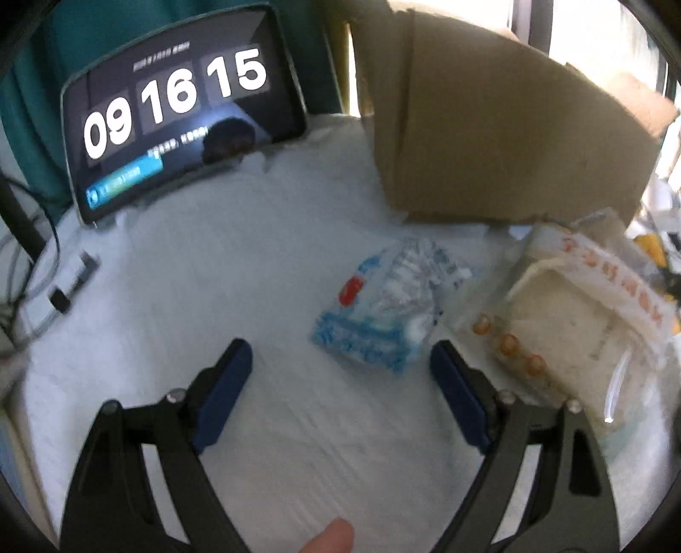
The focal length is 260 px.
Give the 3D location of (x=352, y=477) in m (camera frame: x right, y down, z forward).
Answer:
(0.006, 0.083, 0.083)

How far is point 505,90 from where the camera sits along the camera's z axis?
78 millimetres

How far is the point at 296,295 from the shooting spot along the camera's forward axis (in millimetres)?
135

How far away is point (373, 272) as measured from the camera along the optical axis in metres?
0.110

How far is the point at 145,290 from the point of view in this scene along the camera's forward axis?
13.9 centimetres

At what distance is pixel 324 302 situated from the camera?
133 mm

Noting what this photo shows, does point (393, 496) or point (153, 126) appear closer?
point (393, 496)

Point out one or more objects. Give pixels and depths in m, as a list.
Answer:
- blue-and-white snack packet (383, 306): 0.101 m
- clock (178, 110): 0.169 m

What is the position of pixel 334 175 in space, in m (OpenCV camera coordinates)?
(-0.003, -0.080, 0.200)

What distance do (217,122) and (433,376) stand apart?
0.828 ft

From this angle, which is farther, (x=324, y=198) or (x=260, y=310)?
(x=324, y=198)

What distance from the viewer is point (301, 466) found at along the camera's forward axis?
0.282 feet

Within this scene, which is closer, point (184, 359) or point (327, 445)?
point (327, 445)

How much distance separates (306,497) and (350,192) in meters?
0.187

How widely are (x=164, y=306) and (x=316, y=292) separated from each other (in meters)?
0.095

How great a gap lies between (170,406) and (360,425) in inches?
2.92

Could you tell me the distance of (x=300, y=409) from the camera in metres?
0.102

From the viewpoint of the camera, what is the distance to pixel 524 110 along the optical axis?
83 millimetres
